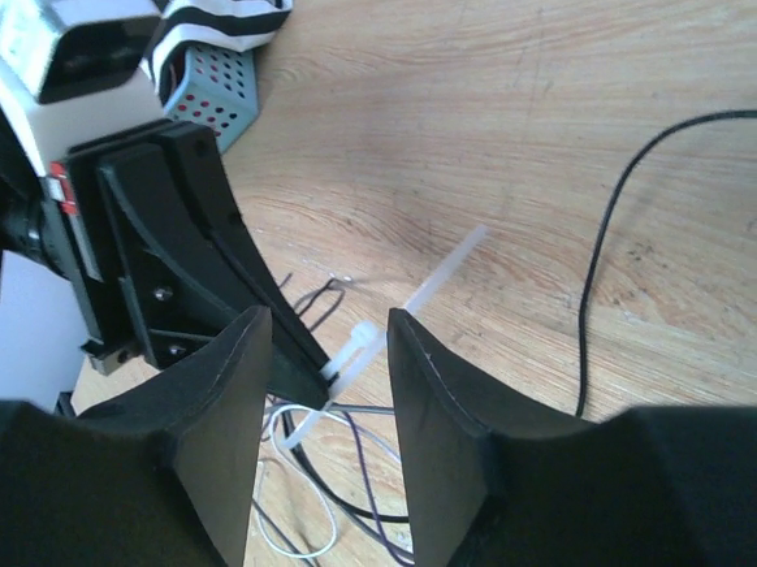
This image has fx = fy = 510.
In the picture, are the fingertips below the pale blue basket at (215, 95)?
yes
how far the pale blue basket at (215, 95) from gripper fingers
37.7 cm
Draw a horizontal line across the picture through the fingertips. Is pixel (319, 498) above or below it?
below
